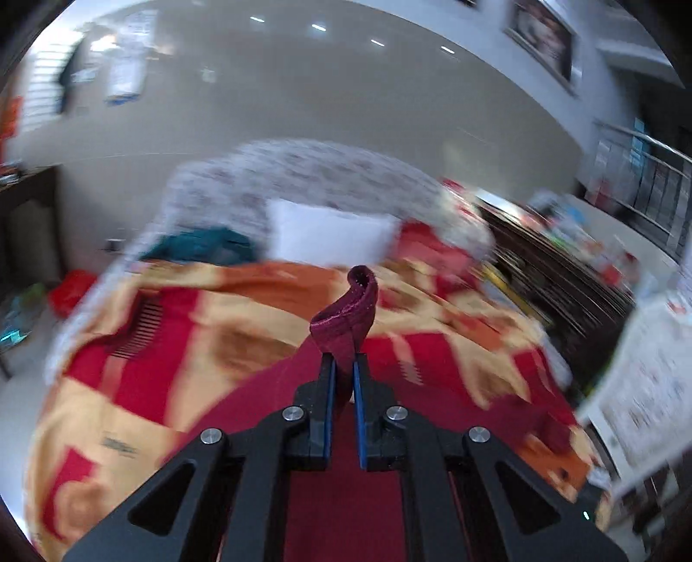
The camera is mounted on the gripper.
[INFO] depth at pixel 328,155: 0.830 metres
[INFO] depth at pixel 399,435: 0.073 metres
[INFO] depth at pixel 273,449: 0.062 metres
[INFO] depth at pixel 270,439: 0.066 metres
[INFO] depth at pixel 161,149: 0.845 metres
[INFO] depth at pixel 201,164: 0.764 metres
